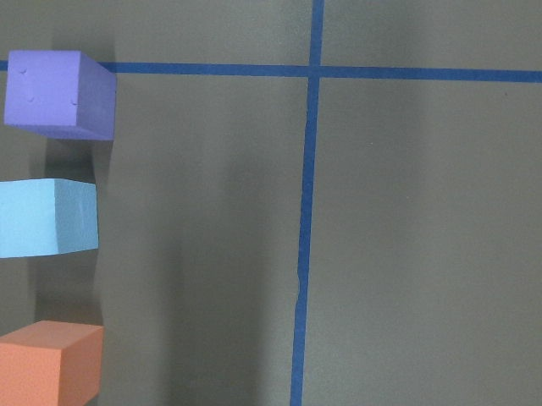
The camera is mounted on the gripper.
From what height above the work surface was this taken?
34.7 cm
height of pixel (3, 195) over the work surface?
6.9 cm
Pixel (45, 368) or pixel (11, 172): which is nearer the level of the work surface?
Pixel (11, 172)
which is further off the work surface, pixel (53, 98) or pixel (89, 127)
Pixel (53, 98)
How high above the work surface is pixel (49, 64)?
5.9 cm
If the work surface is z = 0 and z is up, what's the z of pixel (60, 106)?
5.9 cm
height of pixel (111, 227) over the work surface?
0.0 cm
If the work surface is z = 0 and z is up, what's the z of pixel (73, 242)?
4.1 cm
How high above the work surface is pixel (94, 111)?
3.5 cm
